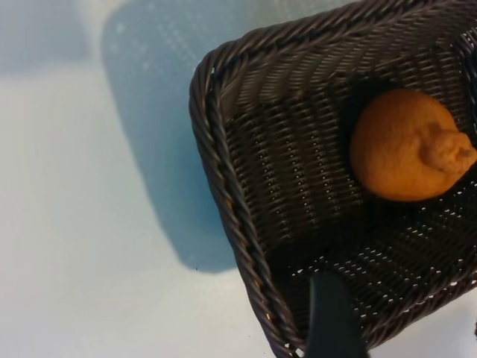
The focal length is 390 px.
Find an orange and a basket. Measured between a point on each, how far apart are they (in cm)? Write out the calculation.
Orange: at (410, 152), depth ≈ 30.2 cm
Basket: at (279, 95), depth ≈ 32.6 cm
Offset in the image plane ≈ 11.1 cm
Depth offset = 32.6 - 30.2 = 2.4 cm
Distance = √(offset in the image plane² + depth offset²) = √(11.1² + 2.4²) = 11.4 cm
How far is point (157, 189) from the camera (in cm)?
31.4
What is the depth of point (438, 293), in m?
0.28
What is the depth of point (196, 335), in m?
0.34
